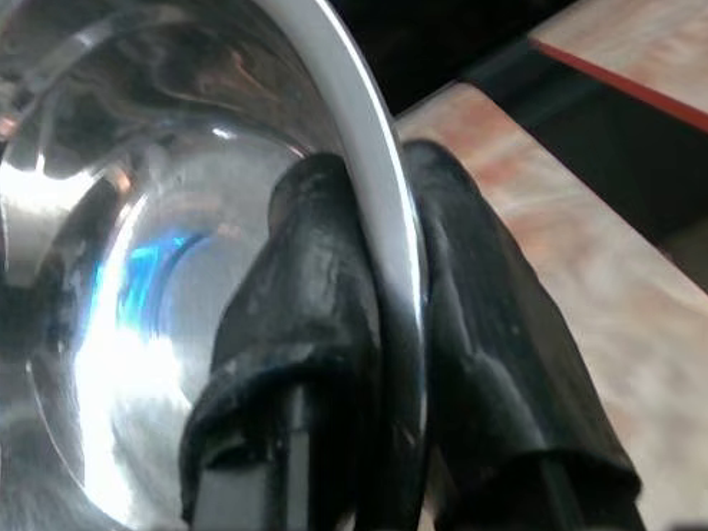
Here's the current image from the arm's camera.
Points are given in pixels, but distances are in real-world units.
- est. distance point (371, 285) to point (37, 258): 5 inches.
- closer to viewer point (25, 255) vs point (371, 285): Point (371, 285).
- point (63, 384) camera distance: 6 inches.
